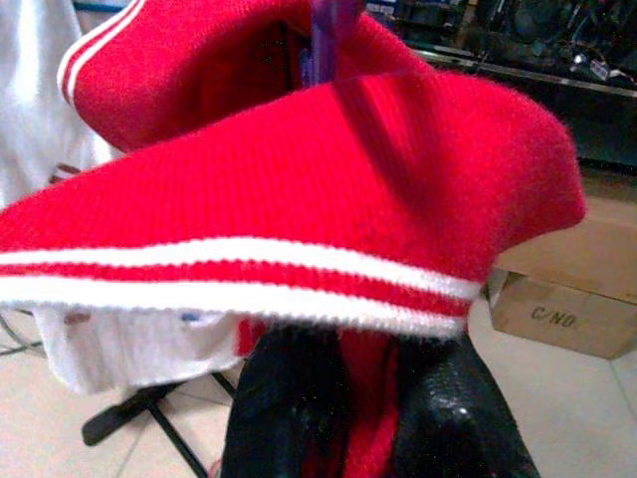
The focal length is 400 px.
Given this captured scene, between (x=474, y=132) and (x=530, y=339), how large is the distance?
109.5 centimetres

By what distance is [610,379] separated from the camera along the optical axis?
938 millimetres

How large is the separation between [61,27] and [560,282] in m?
0.97

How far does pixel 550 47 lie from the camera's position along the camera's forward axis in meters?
0.74

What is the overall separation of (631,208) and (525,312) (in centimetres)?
31.0

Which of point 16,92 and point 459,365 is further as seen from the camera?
point 16,92

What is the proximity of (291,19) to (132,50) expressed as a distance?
0.176 ft

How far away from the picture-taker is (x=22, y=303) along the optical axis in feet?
0.16

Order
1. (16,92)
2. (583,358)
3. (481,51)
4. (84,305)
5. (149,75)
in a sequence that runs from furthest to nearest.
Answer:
1. (583,358)
2. (481,51)
3. (16,92)
4. (149,75)
5. (84,305)

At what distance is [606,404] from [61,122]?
1.14 m

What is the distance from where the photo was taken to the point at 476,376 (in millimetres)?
60

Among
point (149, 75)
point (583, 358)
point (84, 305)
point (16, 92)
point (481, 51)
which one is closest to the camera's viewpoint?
point (84, 305)

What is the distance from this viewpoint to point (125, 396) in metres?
0.82

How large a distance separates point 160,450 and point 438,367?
85.8 centimetres

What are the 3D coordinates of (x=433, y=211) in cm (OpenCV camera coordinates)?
(1.6, -0.3, 5.6)

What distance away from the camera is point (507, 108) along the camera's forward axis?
62 millimetres

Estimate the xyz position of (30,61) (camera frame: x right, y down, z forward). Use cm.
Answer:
(-27.1, -16.0, 37.8)

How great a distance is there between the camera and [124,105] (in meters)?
0.11

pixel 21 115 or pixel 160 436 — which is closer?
pixel 21 115

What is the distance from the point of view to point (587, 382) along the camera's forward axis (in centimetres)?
92.9

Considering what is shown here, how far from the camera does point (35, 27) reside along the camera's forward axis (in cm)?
36.5

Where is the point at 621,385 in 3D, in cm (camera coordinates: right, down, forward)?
(70.2, 35.8, 92.9)

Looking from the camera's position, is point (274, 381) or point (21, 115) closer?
point (274, 381)
